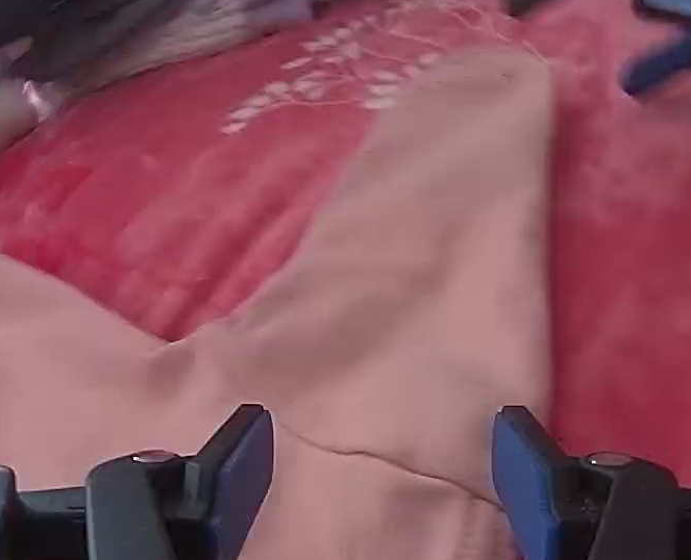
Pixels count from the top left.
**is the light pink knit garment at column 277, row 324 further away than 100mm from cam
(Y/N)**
Y

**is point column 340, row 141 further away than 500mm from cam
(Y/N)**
N

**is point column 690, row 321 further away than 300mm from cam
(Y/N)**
N

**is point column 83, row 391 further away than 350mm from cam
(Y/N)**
N

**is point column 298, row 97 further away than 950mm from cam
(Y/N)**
N

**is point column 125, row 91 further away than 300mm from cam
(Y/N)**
Y

